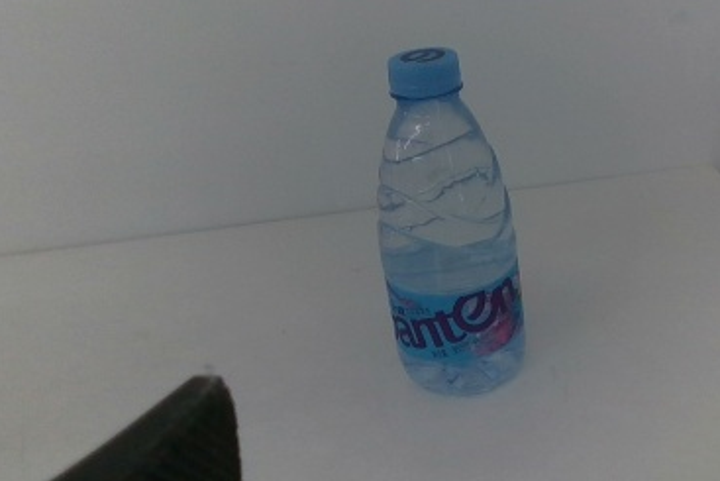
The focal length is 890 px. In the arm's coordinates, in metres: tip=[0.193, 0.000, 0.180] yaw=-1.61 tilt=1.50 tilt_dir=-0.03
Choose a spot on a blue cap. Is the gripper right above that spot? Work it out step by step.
Blue cap: at (424, 69)
Spot straight below the gripper: below the image
Offset right in the image ≈ -0.026 m
Offset up in the image ≈ 0.270 m
Image right, in the arm's axes = (cos(yaw), sin(yaw)) = (cos(-1.61), sin(-1.61)) = (-0.039, -0.999)
Image up, in the arm's axes = (-sin(yaw), cos(yaw)) = (0.999, -0.039)
Move = offset right × image right + offset up × image up = -0.026 × (-0.039, -0.999) + 0.270 × (0.999, -0.039) = (0.271, 0.015) m
Target = tip + move = (0.193, 0.000) + (0.271, 0.015) = (0.464, 0.015) m
Distance to move = √(0.271² + 0.015²) = 0.271 m
Lined up (within 0.02 m)? 0.271 ≥ 0.02, so no
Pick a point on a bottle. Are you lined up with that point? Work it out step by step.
Bottle: at (446, 216)
Spot straight below the gripper: below the image
Offset right in the image ≈ -0.022 m
Offset up in the image ≈ 0.261 m
Image right, in the arm's axes = (cos(yaw), sin(yaw)) = (cos(-1.61), sin(-1.61)) = (-0.039, -0.999)
Image up, in the arm's axes = (-sin(yaw), cos(yaw)) = (0.999, -0.039)
Move = offset right × image right + offset up × image up = -0.022 × (-0.039, -0.999) + 0.261 × (0.999, -0.039) = (0.262, 0.012) m
Target = tip + move = (0.193, 0.000) + (0.262, 0.012) = (0.455, 0.012) m
Distance to move = √(0.262² + 0.012²) = 0.262 m
Lined up (within 0.02 m)? 0.262 ≥ 0.02, so no
